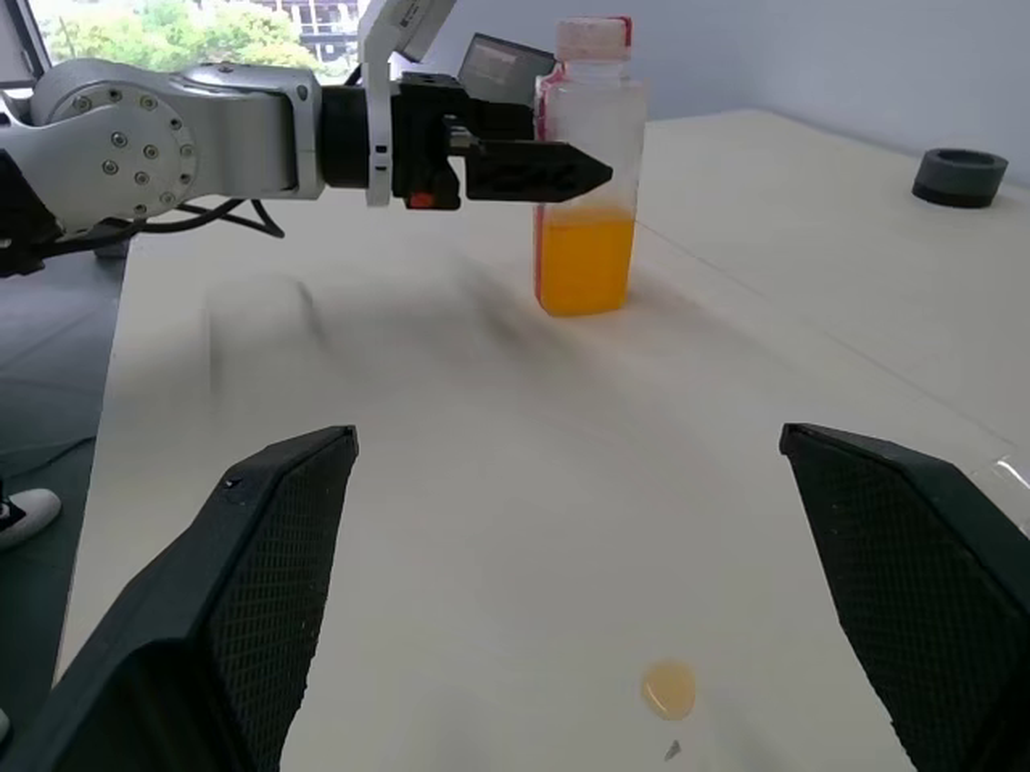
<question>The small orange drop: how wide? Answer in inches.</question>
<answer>That'd be about 0.7 inches.</answer>
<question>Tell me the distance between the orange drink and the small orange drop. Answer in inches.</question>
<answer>Best guess: 9.7 inches.</answer>
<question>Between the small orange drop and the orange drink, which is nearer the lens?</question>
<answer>The small orange drop.</answer>
